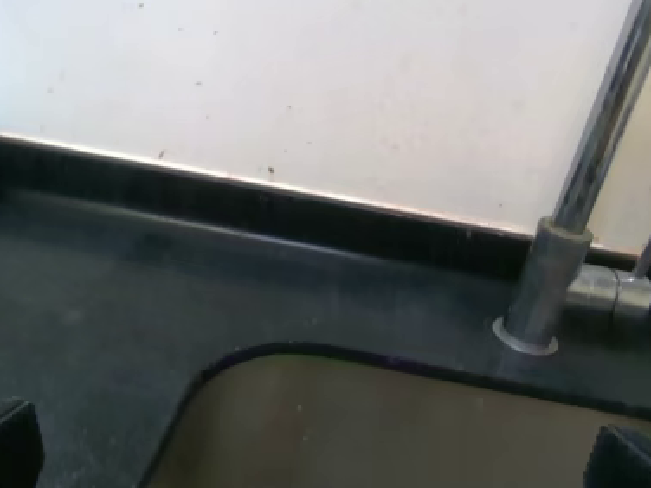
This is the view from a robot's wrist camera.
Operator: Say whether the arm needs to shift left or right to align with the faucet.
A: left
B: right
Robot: B
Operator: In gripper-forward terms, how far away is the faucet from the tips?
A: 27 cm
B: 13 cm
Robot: A
